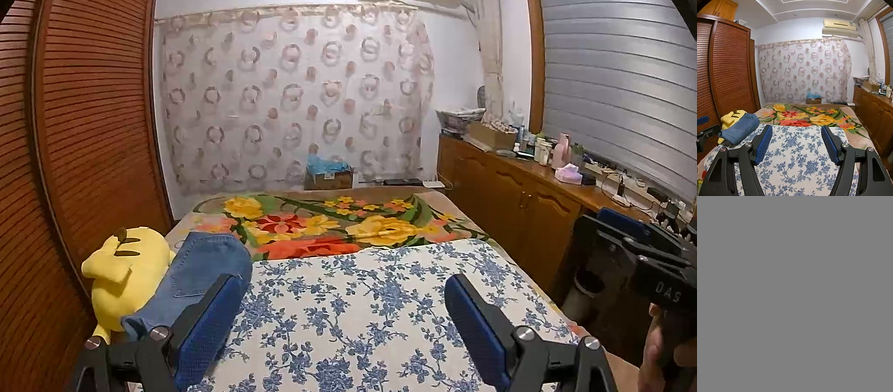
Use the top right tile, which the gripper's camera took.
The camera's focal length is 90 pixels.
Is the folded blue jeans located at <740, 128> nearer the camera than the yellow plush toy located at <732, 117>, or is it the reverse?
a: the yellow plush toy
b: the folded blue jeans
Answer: b
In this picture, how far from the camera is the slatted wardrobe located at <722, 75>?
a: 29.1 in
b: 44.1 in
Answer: a
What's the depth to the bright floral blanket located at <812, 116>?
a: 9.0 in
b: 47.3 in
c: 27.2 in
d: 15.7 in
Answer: b
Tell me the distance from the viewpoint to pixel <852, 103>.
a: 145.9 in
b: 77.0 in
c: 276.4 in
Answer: b
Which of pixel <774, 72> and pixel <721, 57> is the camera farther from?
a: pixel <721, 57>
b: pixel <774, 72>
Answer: b
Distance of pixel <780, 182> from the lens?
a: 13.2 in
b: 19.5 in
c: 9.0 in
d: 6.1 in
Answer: c
